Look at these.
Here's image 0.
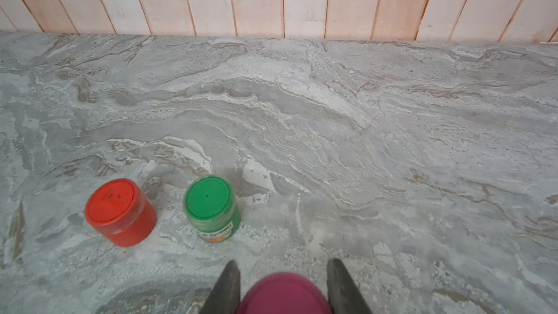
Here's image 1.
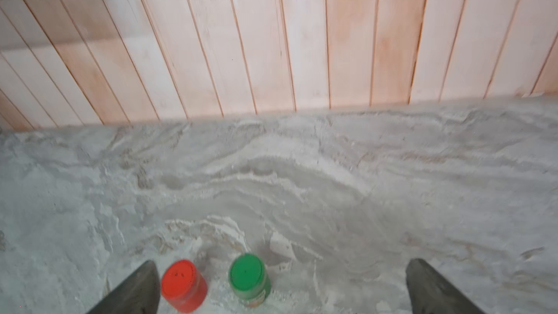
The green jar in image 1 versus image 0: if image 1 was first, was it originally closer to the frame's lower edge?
yes
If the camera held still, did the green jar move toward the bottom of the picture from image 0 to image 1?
yes
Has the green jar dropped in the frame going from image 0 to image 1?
yes
